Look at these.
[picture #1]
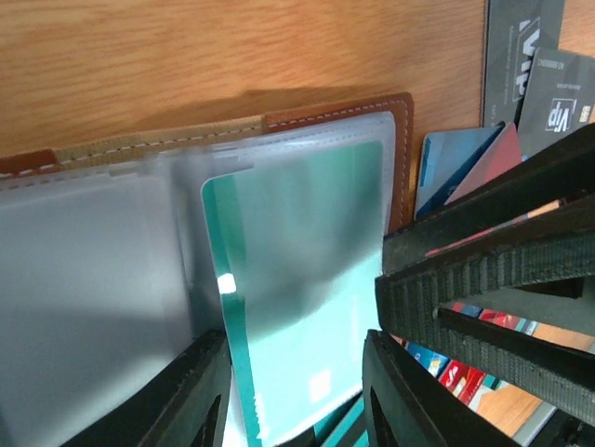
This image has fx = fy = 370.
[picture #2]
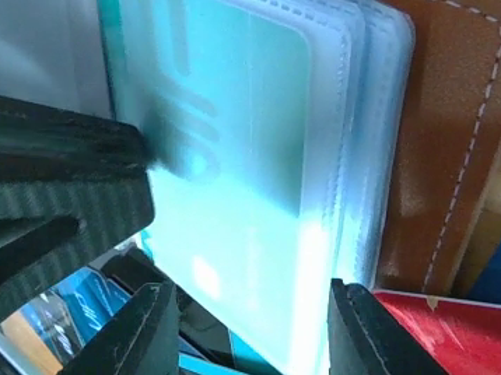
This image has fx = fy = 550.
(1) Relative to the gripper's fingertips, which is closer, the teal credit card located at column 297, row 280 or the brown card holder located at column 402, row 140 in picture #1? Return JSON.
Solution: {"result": "teal credit card"}
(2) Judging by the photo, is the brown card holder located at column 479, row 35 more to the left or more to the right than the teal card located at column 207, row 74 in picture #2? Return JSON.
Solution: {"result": "right"}
